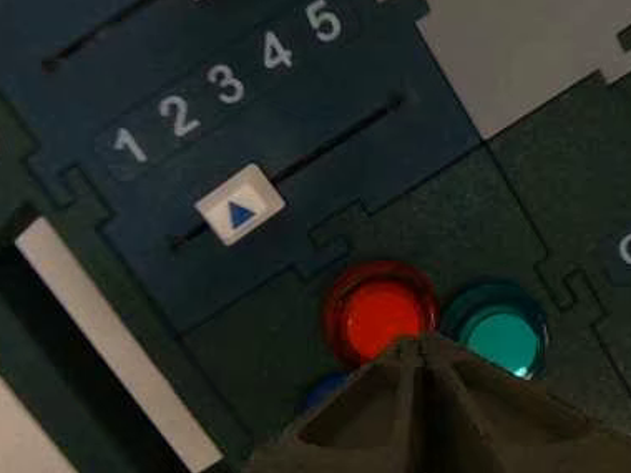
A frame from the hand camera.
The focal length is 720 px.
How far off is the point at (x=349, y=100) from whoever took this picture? 19.3 cm
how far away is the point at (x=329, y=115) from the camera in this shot 19.4 cm
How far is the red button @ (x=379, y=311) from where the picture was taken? 19.6 cm
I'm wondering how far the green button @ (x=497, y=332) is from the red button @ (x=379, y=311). 3.4 cm
